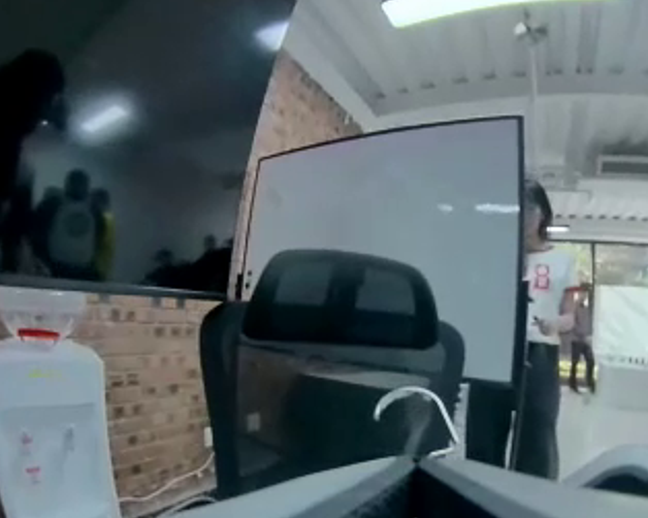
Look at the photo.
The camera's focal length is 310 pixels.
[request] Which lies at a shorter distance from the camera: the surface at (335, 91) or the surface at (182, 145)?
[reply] the surface at (182, 145)
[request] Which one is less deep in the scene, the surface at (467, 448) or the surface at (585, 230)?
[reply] the surface at (467, 448)
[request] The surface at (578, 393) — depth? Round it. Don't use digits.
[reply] two hundred ninety-seven centimetres
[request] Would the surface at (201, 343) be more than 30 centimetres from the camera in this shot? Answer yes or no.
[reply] yes
